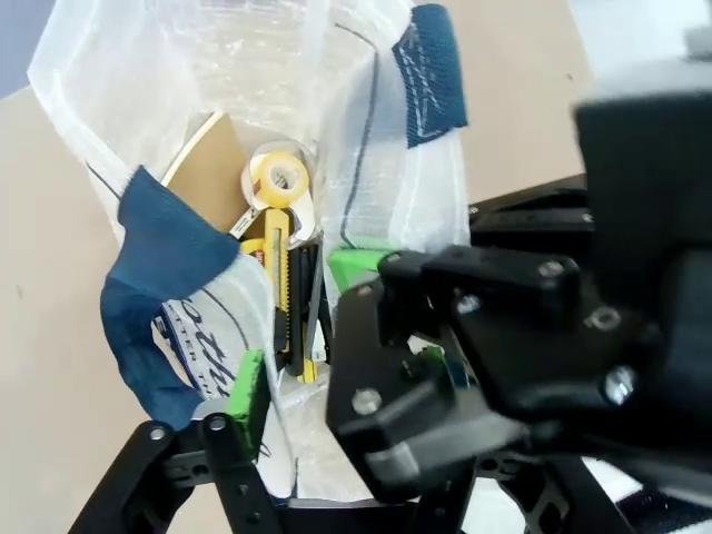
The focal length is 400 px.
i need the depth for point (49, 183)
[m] It's roughly 0.296 m from the lens.
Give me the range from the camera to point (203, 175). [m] It's 0.346 m away.
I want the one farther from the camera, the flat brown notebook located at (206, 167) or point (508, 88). It's point (508, 88).
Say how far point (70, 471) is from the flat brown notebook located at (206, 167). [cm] Around 36.4 cm, point to point.
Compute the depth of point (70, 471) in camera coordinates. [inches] Roughly 12.9 in.
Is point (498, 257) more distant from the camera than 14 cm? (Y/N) N
